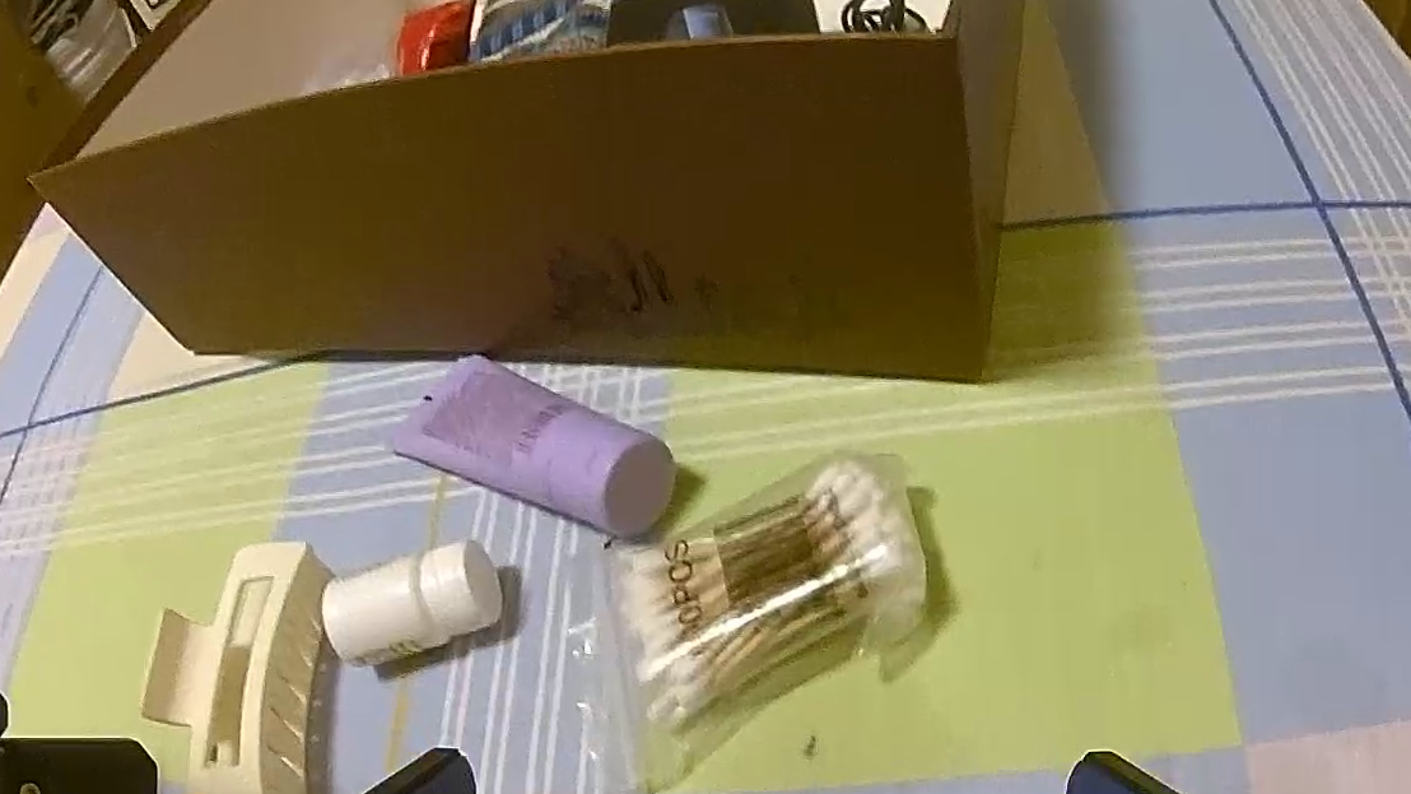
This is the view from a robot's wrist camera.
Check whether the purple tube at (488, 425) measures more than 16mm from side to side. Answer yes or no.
Yes
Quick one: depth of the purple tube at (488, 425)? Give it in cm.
27.5cm
